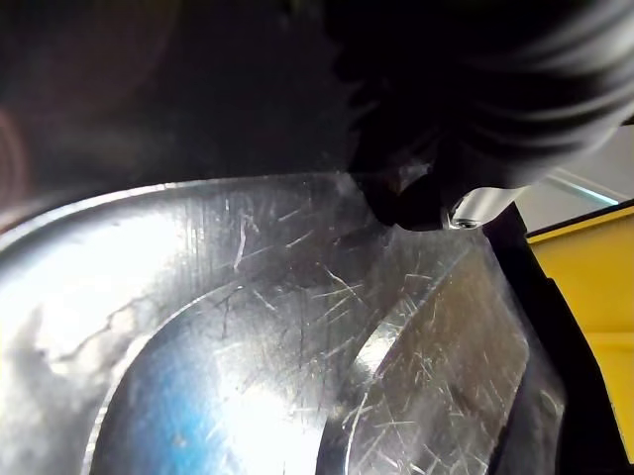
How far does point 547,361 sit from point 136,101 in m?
0.25

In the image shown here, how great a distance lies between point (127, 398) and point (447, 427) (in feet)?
0.42

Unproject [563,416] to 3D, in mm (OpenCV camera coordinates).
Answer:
(111, 78, 138)

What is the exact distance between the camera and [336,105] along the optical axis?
122mm

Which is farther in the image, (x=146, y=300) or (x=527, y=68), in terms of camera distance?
(x=146, y=300)

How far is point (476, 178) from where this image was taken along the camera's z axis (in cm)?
8.6

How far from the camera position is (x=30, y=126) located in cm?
8.5

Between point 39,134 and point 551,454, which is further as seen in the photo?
point 551,454

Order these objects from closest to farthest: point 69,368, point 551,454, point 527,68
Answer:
point 527,68
point 69,368
point 551,454

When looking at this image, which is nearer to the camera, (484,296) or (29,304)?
(29,304)

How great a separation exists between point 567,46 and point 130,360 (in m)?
0.14

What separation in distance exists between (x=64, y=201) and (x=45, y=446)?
2.93 inches

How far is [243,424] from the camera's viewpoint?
0.350ft

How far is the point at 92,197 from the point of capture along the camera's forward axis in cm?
10.3

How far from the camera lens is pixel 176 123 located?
0.10m

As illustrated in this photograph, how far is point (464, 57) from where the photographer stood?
0.08m

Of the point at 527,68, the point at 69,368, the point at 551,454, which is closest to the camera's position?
the point at 527,68

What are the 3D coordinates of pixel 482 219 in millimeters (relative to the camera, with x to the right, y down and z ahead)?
(51, -9, 96)

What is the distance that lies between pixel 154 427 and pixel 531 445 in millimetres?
149

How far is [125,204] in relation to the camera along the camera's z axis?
0.346 ft

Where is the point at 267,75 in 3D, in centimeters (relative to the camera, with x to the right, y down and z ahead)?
(-2.0, -6.2, 10.8)

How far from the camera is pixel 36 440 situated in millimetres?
85

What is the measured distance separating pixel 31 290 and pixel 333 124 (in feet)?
0.39
